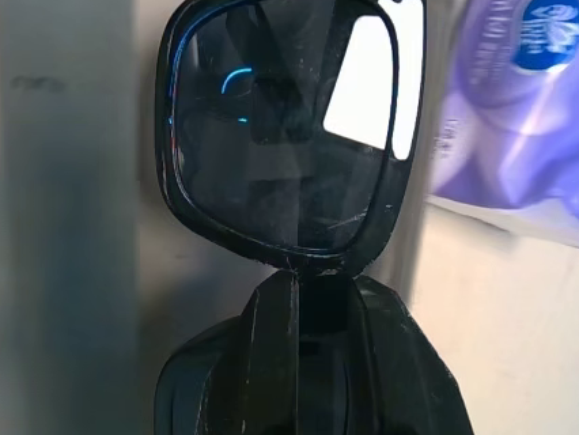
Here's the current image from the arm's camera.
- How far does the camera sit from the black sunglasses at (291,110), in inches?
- About 4.3 inches
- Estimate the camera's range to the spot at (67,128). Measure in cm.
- About 9.7 centimeters
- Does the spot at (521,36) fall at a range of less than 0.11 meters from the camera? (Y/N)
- N
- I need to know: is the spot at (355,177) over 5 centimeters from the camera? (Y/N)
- Y
